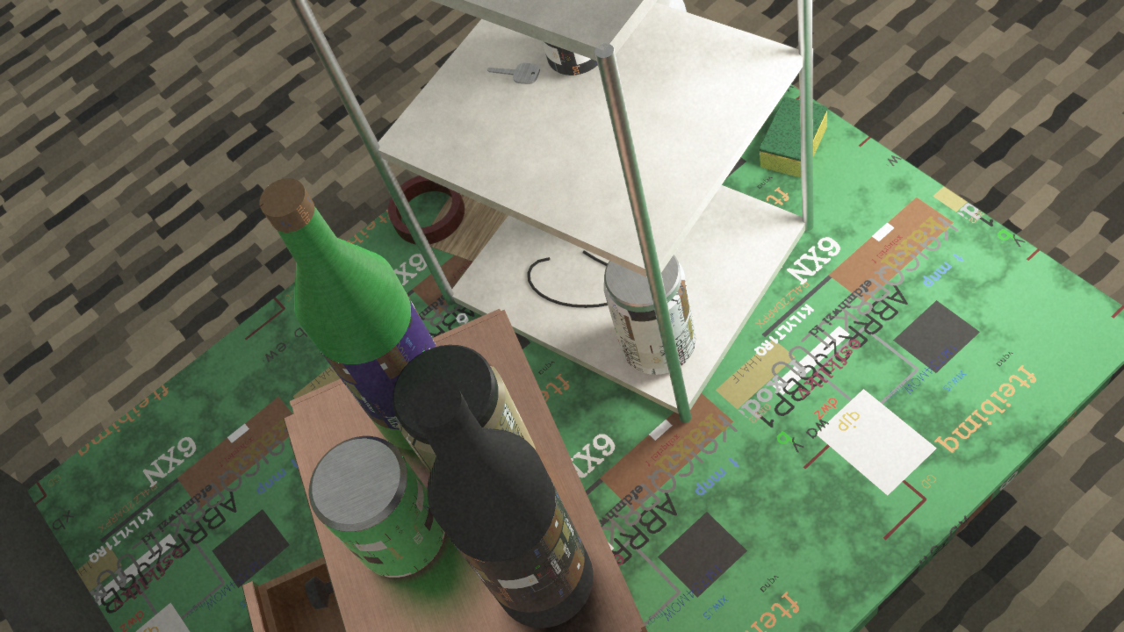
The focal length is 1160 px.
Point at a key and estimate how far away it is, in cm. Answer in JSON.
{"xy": [520, 73], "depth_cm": 121.8}
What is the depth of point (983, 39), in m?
2.398
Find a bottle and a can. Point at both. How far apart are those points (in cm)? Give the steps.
Bottle: at (501, 511), depth: about 70.0 cm
Can: at (376, 506), depth: about 82.2 cm
Offset in the image plane: about 9.6 cm
Depth offset = 82.2 - 70.0 = 12.2 cm
Distance = sqrt(offset in the image plane^2 + depth offset^2) = sqrt(9.6^2 + 12.2^2) = 15.5 cm
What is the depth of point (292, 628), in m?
1.263
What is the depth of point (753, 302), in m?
1.363
